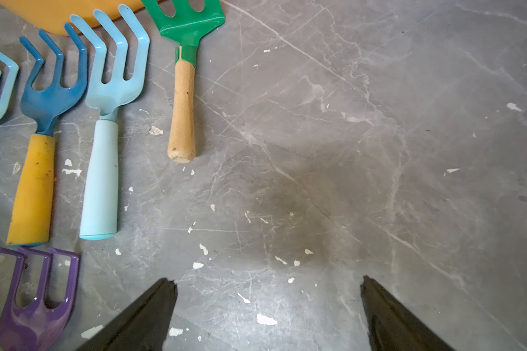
Does the TCP fall short of the green wooden-handled hand rake seen at 184,28 after 80 mm along its heading? (Y/N) Answer: Y
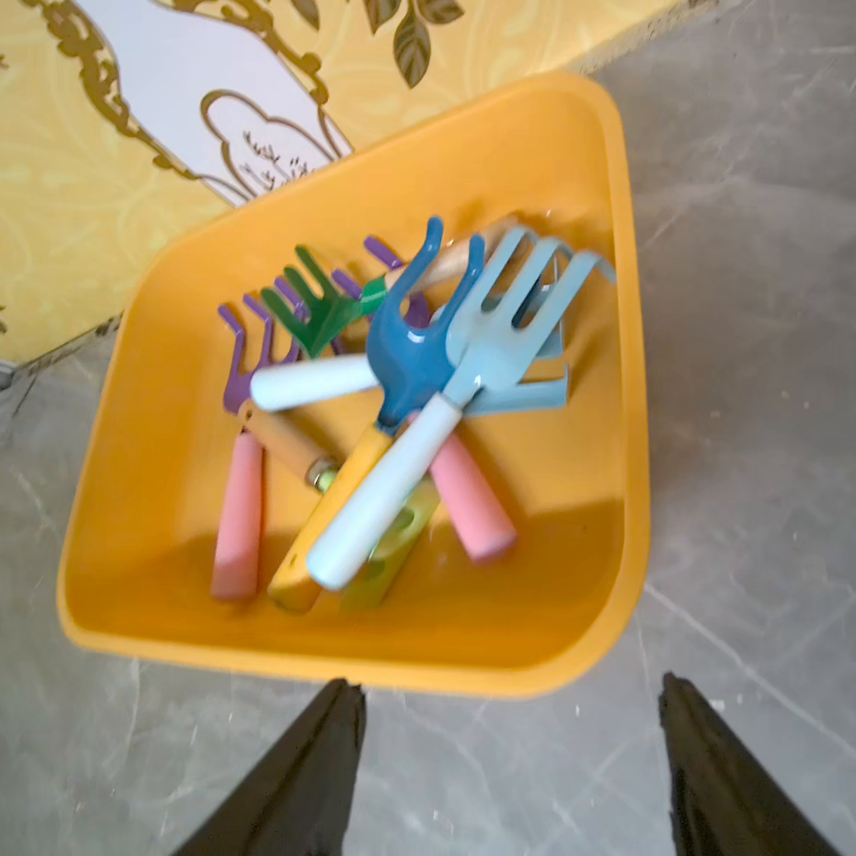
Does the TCP fall short of the orange storage box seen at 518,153 after 380 mm along its heading? (Y/N) Answer: N
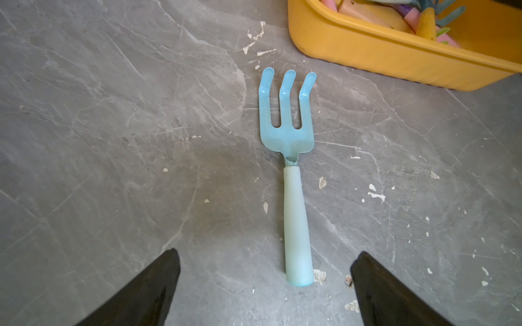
Does the TCP fall short of the pale-blue metal hand rake seen at 289,140 after 200 mm along its heading? (Y/N) Answer: N
